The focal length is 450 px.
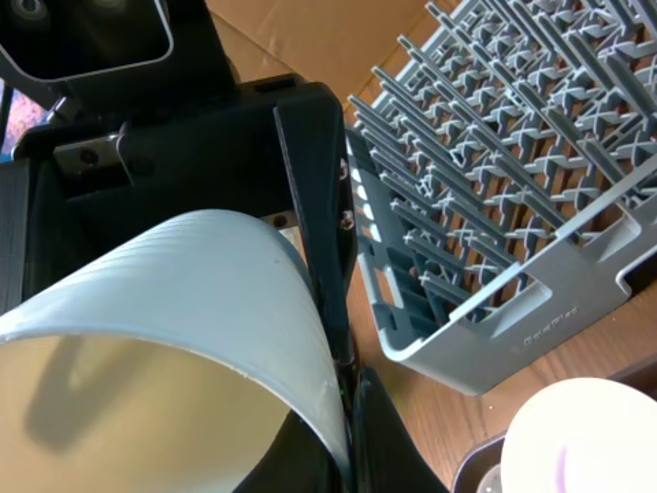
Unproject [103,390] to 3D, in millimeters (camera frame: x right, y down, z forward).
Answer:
(-55, 35, 110)

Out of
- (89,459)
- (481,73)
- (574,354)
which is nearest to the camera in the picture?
(89,459)

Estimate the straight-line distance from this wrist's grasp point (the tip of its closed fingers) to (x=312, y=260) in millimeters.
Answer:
37

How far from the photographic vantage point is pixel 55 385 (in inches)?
4.03

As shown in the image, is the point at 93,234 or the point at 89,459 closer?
the point at 89,459

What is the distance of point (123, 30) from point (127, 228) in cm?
6.3

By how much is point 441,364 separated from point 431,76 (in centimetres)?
41.4

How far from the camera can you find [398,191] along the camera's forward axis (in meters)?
0.540

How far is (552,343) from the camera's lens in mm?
347

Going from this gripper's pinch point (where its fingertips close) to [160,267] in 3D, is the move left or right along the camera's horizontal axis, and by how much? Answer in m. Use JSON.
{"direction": "left", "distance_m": 0.033}

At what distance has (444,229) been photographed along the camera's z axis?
495 mm

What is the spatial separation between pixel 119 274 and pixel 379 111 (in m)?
0.639

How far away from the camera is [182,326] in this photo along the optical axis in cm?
6.4

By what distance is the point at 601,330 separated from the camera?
329 millimetres

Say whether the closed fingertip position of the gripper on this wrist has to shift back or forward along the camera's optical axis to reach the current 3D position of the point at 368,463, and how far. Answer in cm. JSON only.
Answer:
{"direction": "back", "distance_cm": 3.7}

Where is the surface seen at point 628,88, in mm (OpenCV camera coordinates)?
(251, -132, 360)

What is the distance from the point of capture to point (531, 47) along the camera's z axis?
498mm

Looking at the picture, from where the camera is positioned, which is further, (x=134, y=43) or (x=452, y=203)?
(x=452, y=203)

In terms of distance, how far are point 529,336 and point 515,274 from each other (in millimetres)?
70

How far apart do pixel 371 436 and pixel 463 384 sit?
0.338m

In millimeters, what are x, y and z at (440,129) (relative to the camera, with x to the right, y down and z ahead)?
(146, -152, 574)

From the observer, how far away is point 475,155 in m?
0.512

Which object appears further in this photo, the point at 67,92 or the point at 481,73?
the point at 481,73

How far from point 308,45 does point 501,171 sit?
0.420 metres

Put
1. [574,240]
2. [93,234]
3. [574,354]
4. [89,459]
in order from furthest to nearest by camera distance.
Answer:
[574,354]
[574,240]
[93,234]
[89,459]

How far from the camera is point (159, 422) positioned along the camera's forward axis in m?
0.112

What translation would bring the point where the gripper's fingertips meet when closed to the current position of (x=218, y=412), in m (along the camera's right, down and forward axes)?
(-0.031, 0.009, 0.022)
